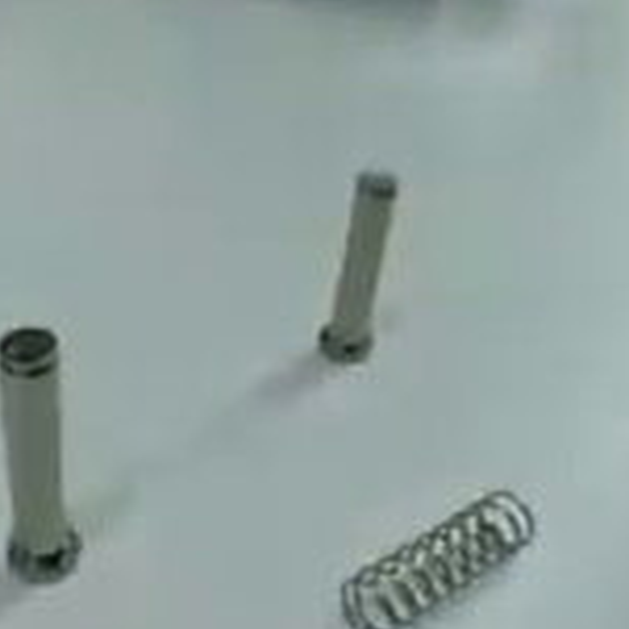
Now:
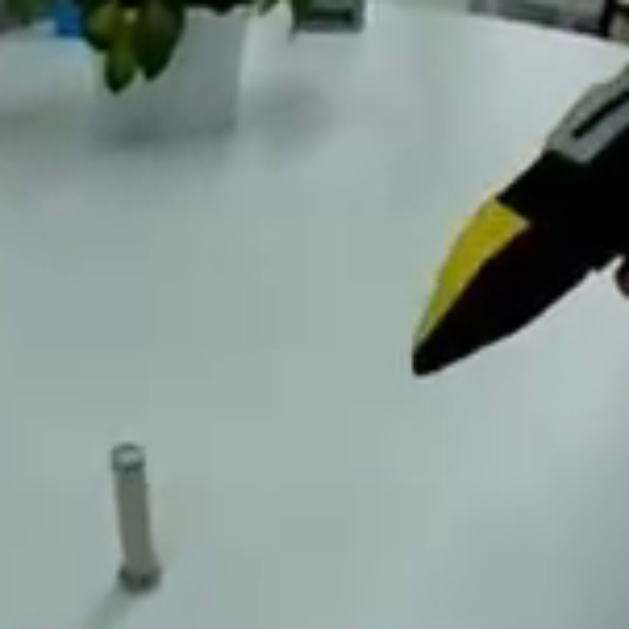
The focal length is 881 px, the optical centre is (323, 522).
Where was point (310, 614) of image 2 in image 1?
[537, 429]
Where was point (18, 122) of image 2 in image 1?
out of view
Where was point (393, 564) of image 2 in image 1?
[627, 403]
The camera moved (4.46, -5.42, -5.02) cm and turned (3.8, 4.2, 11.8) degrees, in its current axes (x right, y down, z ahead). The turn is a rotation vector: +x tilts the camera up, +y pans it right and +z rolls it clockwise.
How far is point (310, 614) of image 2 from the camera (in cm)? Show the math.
Same point in image 1: (537, 429)
Lens distortion: small
Corrected for the turn = (537, 429) rotated by (-3.8, -4.2, -11.8) degrees = (452, 454)
Parallax in y = 454 - 614 = -160 px
Pixels from centre = 454 - 522 = -68 px
Depth = (focal length × move down - pixels from centre × move ahead) / parallax = (881 × (-5.42) - (-68) × (-5.02)) / (-160) = (-4775.02 - 341.36) / (-160) = -5116.38 / (-160) = 32.0 cm
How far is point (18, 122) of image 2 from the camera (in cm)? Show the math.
Same point in image 1: out of view, so can't triangulate
Estimated depth ≈ 80.8 cm
